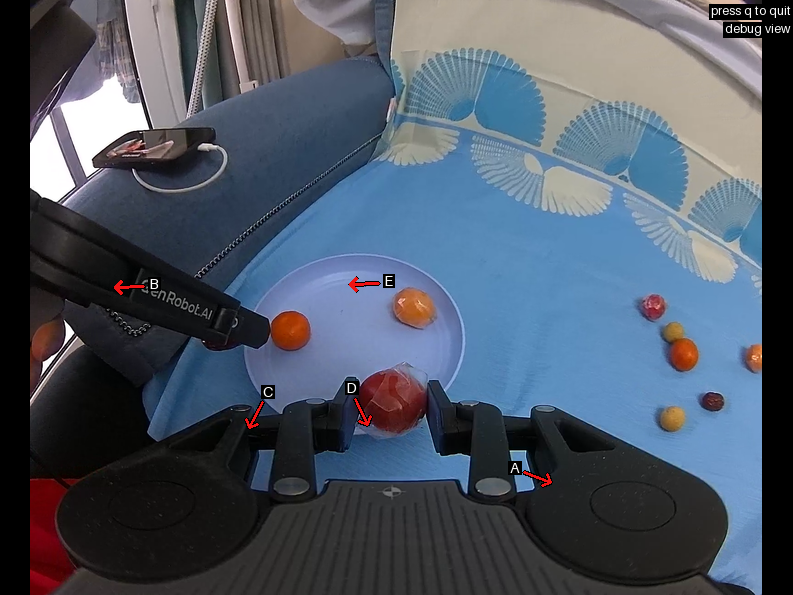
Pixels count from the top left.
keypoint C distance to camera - 8 centimeters.
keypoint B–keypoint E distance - 29 centimeters.
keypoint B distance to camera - 7 centimeters.
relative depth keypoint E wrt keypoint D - 23 centimeters.
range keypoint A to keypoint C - 8 centimeters.
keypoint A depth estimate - 6 centimeters.
